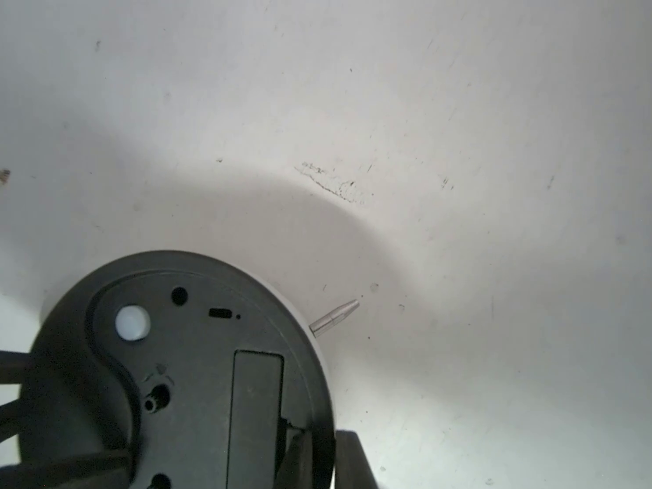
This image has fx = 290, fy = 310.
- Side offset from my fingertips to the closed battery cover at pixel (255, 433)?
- Left: 0.014 m
